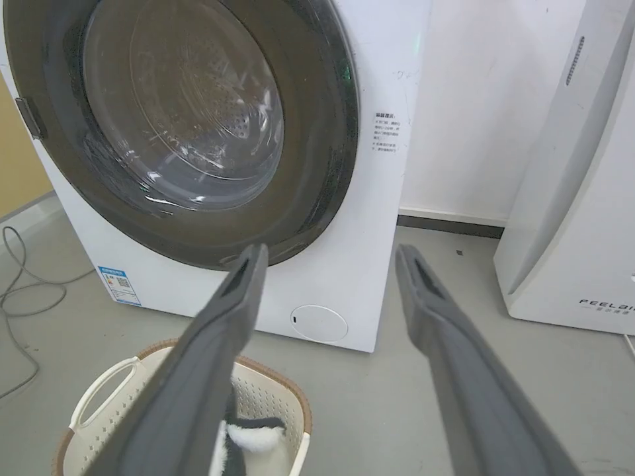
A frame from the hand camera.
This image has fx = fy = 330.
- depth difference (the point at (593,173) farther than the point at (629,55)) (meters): 0.092
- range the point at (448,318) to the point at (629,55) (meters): 0.566
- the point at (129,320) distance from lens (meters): 0.754
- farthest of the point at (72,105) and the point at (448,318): point at (72,105)
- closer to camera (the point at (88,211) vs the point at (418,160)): point at (88,211)
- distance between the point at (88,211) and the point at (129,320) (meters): 0.287
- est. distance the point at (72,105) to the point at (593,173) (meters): 0.796
